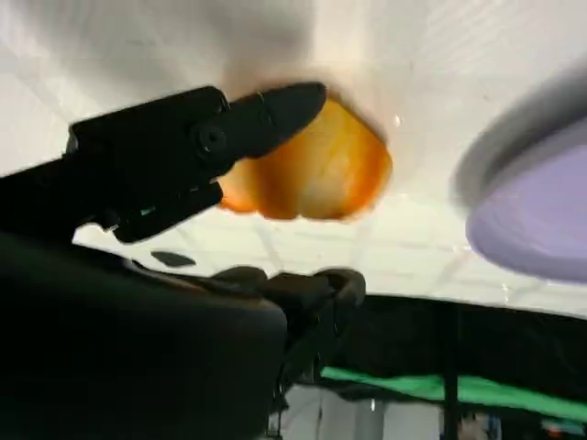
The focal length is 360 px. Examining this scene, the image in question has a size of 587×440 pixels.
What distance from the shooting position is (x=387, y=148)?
18.5 cm

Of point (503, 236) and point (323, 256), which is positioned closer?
point (503, 236)

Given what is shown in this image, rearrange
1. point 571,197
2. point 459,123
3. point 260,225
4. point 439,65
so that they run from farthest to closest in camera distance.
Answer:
1. point 260,225
2. point 571,197
3. point 459,123
4. point 439,65

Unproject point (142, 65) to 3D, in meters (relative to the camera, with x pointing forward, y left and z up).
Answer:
(0.157, 0.066, 0.070)

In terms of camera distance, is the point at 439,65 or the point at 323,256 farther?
the point at 323,256

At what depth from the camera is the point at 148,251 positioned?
1.427 feet

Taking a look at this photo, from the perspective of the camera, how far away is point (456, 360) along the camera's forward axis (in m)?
0.663

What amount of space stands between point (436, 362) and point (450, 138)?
63.2cm

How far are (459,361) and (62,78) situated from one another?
768 mm

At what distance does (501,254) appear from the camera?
229 mm

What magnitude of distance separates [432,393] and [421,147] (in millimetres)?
718

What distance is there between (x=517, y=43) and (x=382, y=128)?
0.063 metres

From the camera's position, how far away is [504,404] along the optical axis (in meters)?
0.789

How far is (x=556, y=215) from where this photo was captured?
0.687ft

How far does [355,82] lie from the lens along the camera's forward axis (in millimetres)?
148

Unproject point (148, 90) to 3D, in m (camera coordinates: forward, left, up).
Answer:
(0.171, 0.070, 0.064)

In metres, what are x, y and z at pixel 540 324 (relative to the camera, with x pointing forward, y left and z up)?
(0.713, -0.495, -0.204)

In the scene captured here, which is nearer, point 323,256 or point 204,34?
point 204,34

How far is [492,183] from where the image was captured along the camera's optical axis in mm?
160

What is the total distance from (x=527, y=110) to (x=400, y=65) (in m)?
0.058

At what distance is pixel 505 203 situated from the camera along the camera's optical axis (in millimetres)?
196

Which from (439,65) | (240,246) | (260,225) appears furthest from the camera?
(240,246)

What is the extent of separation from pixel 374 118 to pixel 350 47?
1.60 inches
